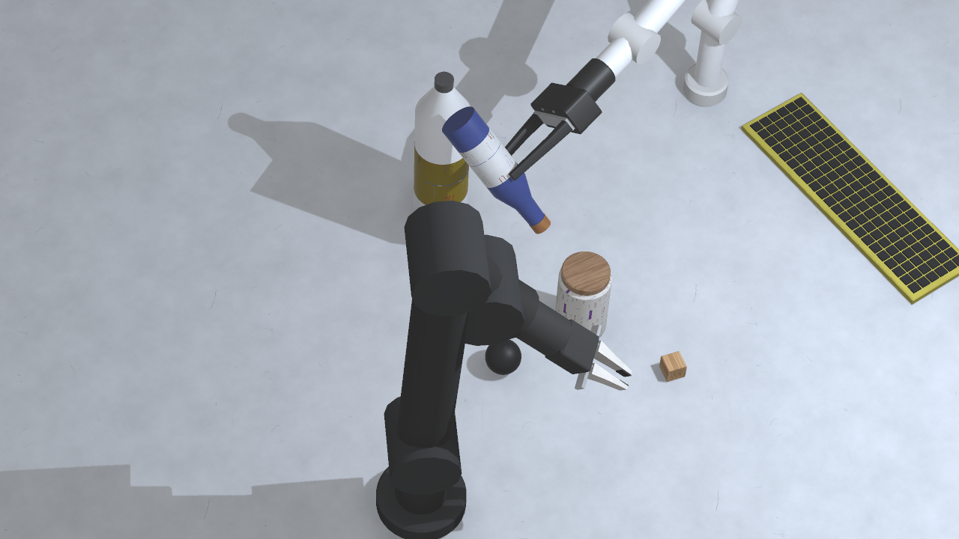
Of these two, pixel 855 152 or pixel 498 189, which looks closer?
pixel 498 189

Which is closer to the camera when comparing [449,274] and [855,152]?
[449,274]

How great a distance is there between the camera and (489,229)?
156.82 inches

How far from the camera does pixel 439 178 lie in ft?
12.762

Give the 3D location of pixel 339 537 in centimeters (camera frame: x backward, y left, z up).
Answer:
(-364.1, 20.8, -39.7)

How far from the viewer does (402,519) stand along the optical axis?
362.2 centimetres

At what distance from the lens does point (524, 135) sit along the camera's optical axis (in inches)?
150.68

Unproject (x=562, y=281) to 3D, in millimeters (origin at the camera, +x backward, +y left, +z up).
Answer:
(-3766, -127, -19)

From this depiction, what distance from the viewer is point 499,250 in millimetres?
3293

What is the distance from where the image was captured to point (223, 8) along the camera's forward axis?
4245 millimetres

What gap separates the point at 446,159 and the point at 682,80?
53.8cm

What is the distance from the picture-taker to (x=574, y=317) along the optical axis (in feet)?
12.450

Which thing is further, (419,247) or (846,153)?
(846,153)

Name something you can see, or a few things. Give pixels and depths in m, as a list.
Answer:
- keyboard (855, 197): 4.024 m
- bottle (435, 149): 3.832 m

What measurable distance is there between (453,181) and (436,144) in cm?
10.1

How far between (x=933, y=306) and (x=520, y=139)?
718 millimetres

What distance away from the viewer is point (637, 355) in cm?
384.7

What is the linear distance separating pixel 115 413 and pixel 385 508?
1.496ft
